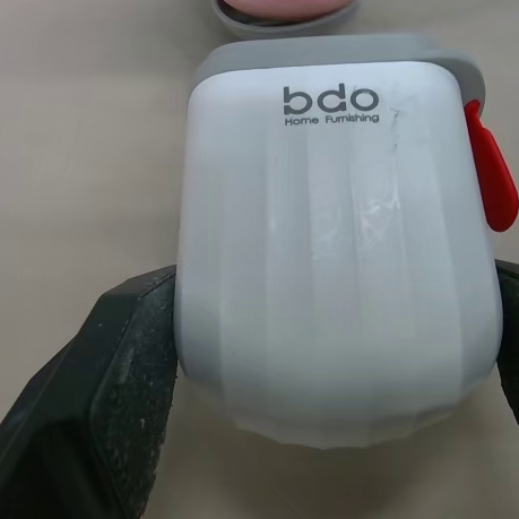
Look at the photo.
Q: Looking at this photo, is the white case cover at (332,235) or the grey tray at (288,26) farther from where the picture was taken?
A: grey tray
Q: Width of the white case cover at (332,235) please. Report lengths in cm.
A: 5.7
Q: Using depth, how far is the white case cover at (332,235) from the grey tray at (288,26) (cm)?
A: 12.3
